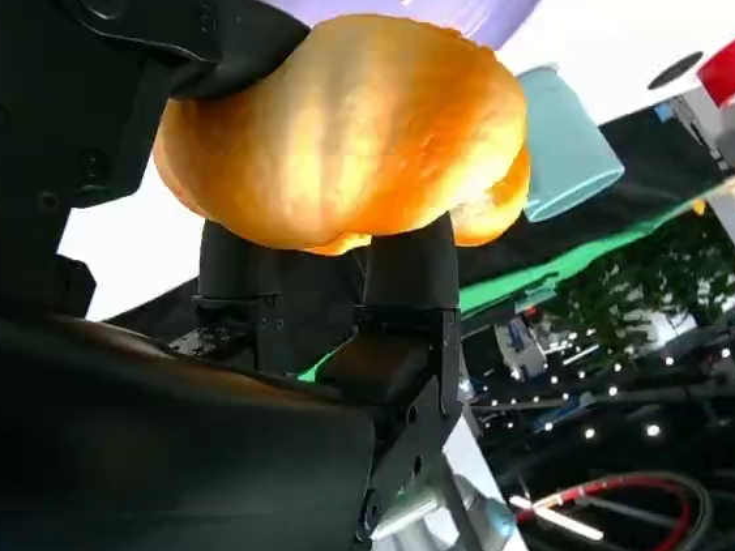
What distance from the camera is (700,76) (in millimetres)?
587

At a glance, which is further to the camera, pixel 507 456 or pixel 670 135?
pixel 507 456

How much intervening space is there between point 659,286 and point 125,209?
4.145 m

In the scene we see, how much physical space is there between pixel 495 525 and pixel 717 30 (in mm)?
1369

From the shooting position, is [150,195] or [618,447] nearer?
[150,195]

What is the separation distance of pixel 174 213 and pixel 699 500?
504.5 centimetres

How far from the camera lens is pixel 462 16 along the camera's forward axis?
26.2 centimetres

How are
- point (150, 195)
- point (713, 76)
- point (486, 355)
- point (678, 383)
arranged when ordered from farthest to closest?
point (678, 383)
point (486, 355)
point (713, 76)
point (150, 195)

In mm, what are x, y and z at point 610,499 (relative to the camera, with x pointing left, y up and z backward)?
(-2287, -2115, -4701)

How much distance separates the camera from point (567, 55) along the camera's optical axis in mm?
387

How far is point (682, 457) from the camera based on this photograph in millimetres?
4407

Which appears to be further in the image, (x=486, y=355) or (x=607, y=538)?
(x=607, y=538)

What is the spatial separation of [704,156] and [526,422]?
4.597 m

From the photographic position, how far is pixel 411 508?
1.249 meters

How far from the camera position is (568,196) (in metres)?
0.391

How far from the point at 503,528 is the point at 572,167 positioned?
1381mm

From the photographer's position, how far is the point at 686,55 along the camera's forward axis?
50.9 cm

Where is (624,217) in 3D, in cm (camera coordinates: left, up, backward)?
(-46.3, 10.5, -91.1)

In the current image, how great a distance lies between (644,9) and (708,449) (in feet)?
16.726

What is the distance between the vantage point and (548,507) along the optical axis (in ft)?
16.333

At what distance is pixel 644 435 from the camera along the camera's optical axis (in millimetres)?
4573

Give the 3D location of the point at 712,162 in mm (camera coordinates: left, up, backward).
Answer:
(-654, 215, -953)

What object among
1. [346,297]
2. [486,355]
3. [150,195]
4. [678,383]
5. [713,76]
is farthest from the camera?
[678,383]
